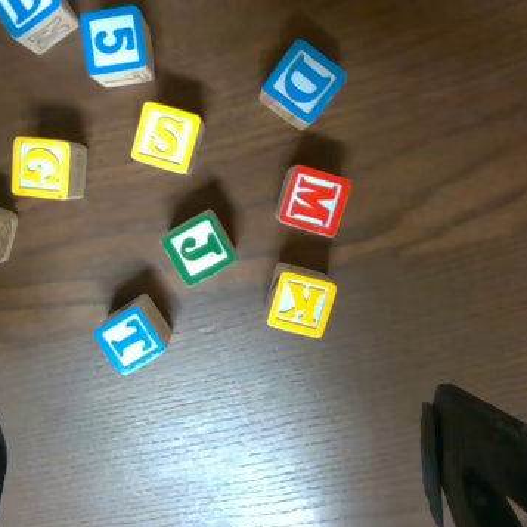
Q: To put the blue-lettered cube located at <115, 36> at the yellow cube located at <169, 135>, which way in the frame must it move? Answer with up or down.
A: Down.
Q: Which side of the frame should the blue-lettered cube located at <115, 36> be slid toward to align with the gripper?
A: Right.
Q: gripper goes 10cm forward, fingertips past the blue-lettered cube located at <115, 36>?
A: No.
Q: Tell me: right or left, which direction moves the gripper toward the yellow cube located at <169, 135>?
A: Left.
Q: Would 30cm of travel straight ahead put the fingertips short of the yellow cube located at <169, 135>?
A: No.
